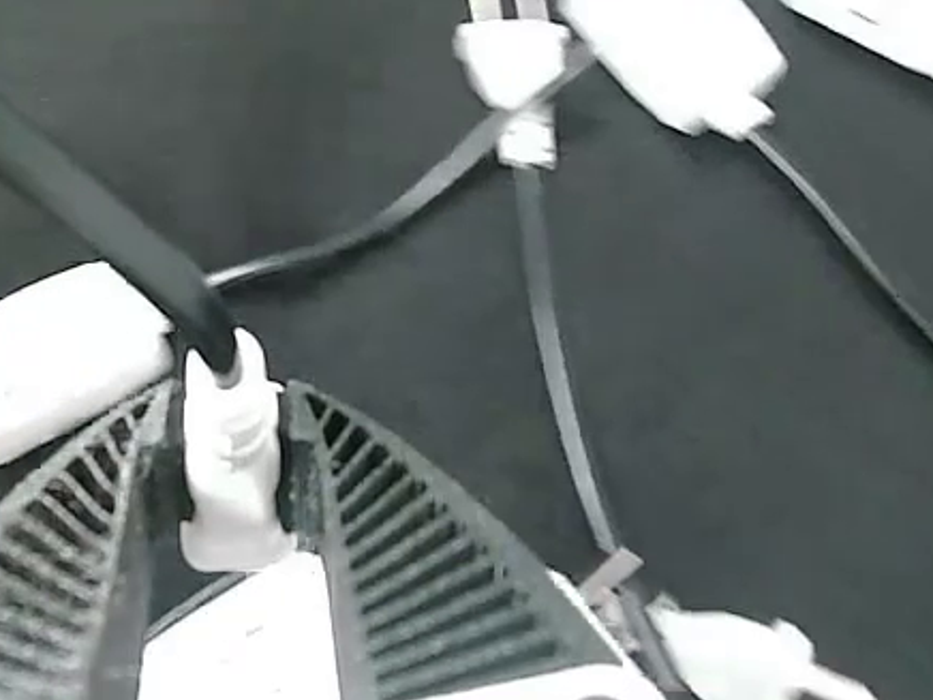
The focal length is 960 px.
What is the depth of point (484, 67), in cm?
26.5
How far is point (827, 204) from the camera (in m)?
0.250
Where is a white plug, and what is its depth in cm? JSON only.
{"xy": [234, 501], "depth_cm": 12.6}
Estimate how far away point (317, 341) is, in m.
0.236
